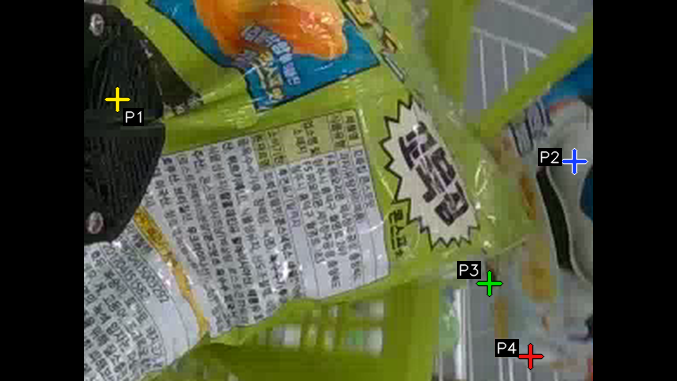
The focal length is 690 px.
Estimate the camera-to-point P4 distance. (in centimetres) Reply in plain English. Relative to the camera, point P4 sits at a depth of 46.8 cm.
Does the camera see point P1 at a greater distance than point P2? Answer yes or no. no
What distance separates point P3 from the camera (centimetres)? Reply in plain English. Measured from the camera, point P3 is 48.9 cm away.
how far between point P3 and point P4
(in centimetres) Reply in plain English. The segment joining point P3 and point P4 has a length of 5.5 cm.
